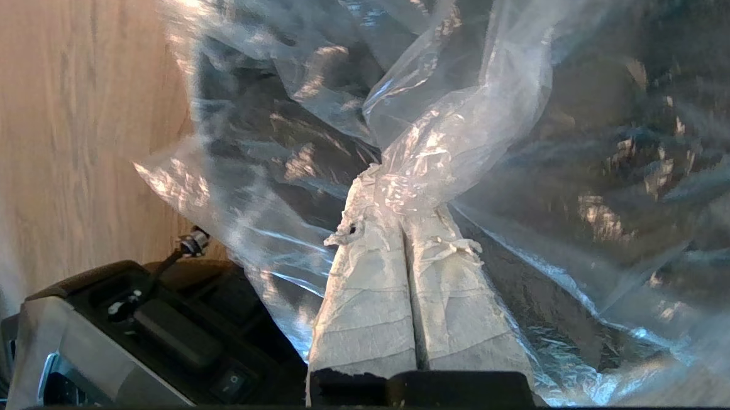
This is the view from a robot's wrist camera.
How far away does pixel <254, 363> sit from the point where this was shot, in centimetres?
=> Around 40.3 cm.
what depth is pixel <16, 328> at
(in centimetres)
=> Around 53.4 cm.
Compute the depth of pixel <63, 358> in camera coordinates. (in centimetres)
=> About 43.7 cm from the camera.
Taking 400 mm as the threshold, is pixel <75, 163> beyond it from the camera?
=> yep
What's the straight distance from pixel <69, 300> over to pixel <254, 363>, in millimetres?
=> Roughly 191 mm in a straight line.
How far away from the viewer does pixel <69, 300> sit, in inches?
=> Around 15.4 in.
